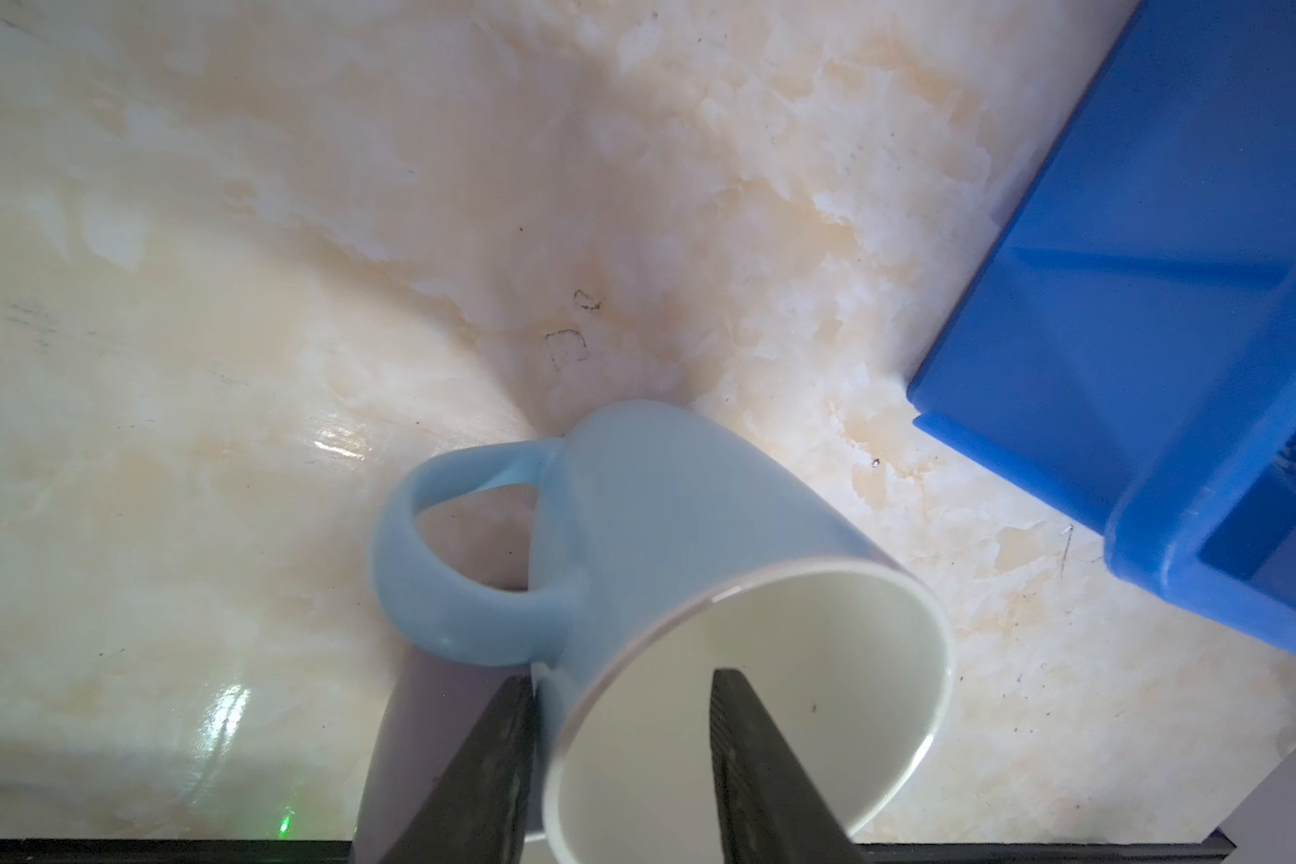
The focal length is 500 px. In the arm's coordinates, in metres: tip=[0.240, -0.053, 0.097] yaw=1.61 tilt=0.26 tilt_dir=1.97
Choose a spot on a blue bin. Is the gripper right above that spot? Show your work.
Blue bin: at (1121, 371)
Where the gripper would land: (548, 481)
Offset right in the image ≈ 0.148 m
Offset up in the image ≈ 0.045 m
Image right, in the arm's axes = (cos(yaw), sin(yaw)) = (cos(1.61), sin(1.61)) = (-0.039, 0.999)
Image up, in the arm's axes = (-sin(yaw), cos(yaw)) = (-0.999, -0.039)
Move = offset right × image right + offset up × image up = 0.148 × (-0.039, 0.999) + 0.045 × (-0.999, -0.039) = (-0.051, 0.146) m
Target = tip + move = (0.240, -0.053) + (-0.051, 0.146) = (0.189, 0.093) m
Distance to move = √((-0.051)² + 0.146²) = 0.155 m
Lined up (within 0.02 m)? 0.155 ≥ 0.02, so no
